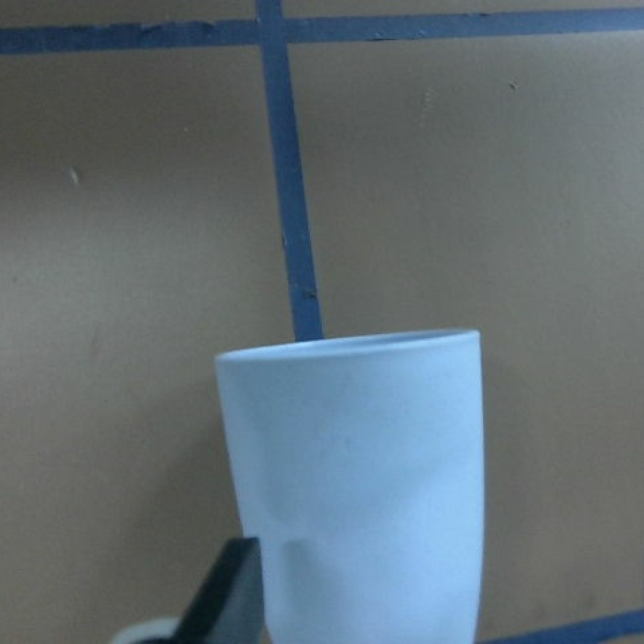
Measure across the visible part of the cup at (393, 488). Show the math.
True size ≈ 6.8 cm
Edge pixels: (236, 494), (482, 485)
Apparent size = sqrt((482 - 236)^2 + (494 - 485)^2) = 246 px
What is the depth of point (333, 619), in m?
0.157
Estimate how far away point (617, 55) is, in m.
0.253
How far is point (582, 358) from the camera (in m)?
0.240
